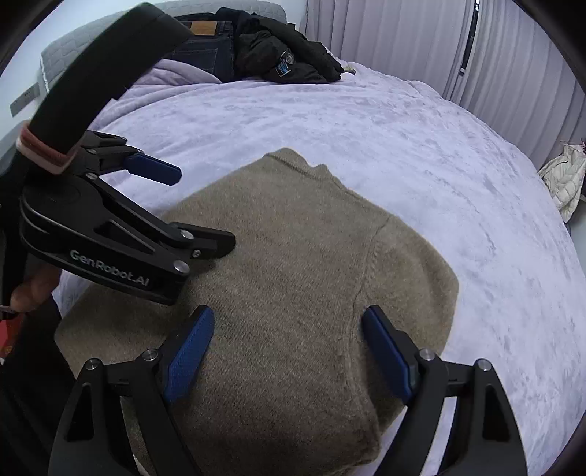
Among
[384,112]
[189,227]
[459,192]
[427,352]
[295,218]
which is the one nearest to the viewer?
[427,352]

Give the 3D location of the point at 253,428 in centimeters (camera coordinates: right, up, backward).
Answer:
(-1.6, -8.3, -8.0)

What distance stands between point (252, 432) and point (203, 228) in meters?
0.11

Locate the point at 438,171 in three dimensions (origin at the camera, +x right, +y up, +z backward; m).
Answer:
(0.258, 0.134, -0.303)

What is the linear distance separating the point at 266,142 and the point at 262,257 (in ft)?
0.78

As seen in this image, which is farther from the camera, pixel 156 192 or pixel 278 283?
pixel 156 192

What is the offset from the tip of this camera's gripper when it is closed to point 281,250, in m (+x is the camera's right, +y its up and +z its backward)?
(-0.005, 0.036, -0.013)

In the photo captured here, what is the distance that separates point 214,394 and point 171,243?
7.7cm

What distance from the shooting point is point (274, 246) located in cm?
14.4

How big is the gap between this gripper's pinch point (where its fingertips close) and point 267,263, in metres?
0.03

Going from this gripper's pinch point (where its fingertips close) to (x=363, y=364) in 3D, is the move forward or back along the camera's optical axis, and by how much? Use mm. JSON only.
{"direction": "back", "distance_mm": 33}

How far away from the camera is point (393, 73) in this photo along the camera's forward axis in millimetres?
1196

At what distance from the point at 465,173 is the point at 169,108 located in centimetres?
65.2

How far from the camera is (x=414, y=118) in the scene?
18.58 inches

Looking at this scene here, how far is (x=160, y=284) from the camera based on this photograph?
87 mm

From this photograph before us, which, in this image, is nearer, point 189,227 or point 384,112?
point 189,227

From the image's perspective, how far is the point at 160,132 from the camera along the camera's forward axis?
1.071ft

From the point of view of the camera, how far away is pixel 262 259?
0.449ft

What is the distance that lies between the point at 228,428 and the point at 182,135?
396 millimetres

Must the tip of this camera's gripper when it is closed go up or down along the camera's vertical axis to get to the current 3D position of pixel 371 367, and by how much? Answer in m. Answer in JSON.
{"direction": "down", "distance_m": 0.022}

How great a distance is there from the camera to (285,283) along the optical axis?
127mm

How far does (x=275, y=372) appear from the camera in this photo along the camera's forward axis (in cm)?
9.6

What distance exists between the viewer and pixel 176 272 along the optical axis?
0.09 meters

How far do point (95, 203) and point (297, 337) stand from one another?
11.9cm

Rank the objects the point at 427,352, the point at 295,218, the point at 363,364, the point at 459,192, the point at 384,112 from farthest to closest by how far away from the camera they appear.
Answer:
the point at 384,112, the point at 459,192, the point at 295,218, the point at 363,364, the point at 427,352

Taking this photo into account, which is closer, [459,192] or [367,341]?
[367,341]

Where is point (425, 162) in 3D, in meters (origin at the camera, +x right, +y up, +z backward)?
(0.243, 0.153, -0.318)
